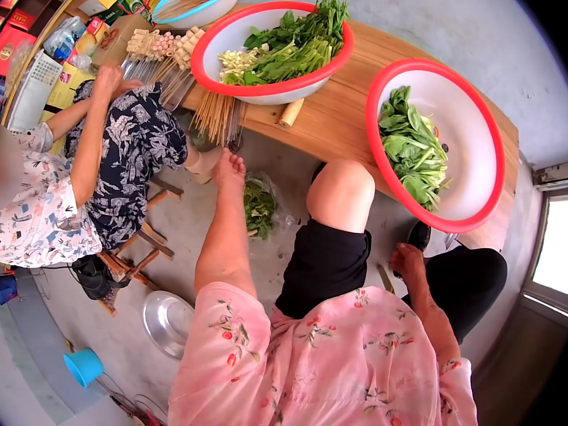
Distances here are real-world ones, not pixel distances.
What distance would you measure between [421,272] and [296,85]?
1.506 ft

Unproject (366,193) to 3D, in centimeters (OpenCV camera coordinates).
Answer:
(13.2, -3.0, 32.9)

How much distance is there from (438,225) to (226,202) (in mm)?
420

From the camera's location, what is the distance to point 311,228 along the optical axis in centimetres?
35.8

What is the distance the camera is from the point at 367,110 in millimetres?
350

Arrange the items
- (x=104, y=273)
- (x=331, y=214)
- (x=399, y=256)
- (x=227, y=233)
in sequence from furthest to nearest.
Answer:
(x=104, y=273)
(x=399, y=256)
(x=227, y=233)
(x=331, y=214)

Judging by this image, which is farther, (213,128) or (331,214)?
(213,128)

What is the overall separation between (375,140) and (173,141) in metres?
0.491

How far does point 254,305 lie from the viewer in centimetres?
28.0

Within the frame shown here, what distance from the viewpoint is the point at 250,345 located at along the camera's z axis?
215 millimetres

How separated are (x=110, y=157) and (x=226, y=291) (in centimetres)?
42.7

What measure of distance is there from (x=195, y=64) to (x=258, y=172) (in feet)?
1.464

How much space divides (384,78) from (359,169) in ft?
0.713

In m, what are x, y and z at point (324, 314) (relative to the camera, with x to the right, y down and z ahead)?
(0.066, 0.156, 0.308)

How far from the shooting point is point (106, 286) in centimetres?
55.0

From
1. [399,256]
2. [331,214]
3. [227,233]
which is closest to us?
[331,214]

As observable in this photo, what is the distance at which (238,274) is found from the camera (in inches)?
12.48

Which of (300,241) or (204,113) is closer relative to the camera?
(300,241)

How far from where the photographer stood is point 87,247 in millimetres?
440

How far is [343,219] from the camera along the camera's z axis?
323 millimetres

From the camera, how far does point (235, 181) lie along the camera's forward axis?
425 millimetres

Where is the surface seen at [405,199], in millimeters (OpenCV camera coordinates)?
(214, -24, 340)

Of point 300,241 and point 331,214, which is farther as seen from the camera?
point 300,241
